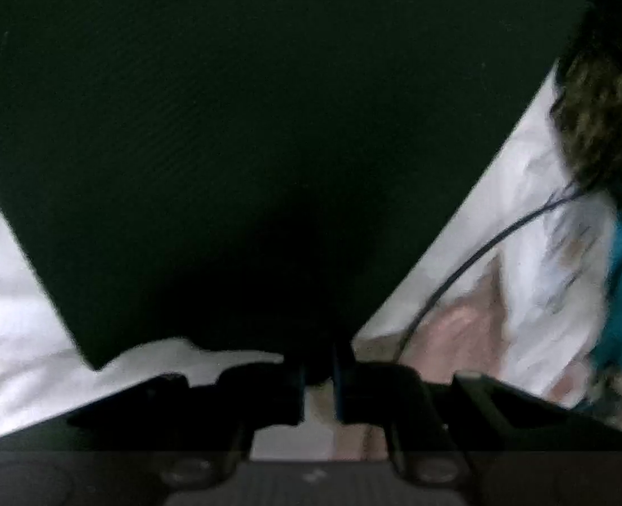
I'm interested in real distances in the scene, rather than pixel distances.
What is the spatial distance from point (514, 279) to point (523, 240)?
27 mm

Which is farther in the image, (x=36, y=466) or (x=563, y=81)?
(x=563, y=81)

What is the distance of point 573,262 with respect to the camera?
13.62 inches

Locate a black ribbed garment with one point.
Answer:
(217, 105)

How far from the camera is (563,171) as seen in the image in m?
0.273

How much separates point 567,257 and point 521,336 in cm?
9.7

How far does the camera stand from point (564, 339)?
0.371 metres

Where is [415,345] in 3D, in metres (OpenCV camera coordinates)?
(0.056, 0.050, 0.216)

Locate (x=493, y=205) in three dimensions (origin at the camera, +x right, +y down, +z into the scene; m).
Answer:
(0.105, -0.027, 0.225)

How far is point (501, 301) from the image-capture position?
0.846 feet

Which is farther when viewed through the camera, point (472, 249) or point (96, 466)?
point (472, 249)

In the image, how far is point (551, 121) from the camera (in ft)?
0.833

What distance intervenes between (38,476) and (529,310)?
32.7 cm

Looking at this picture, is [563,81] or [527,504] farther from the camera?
[563,81]

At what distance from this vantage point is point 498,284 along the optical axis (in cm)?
25.0

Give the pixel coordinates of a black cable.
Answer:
(466, 263)

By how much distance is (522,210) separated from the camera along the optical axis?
0.807 ft

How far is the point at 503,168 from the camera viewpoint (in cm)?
22.3

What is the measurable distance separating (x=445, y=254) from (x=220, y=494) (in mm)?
180
